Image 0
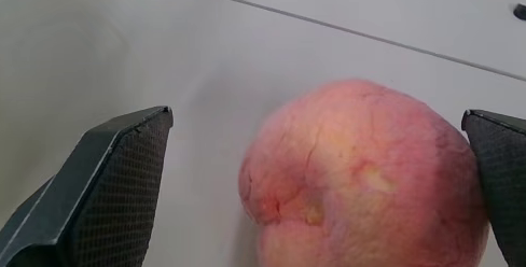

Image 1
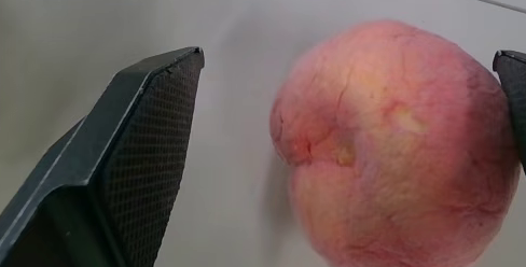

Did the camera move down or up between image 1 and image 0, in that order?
up
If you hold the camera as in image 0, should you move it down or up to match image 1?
down
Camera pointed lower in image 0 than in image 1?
no
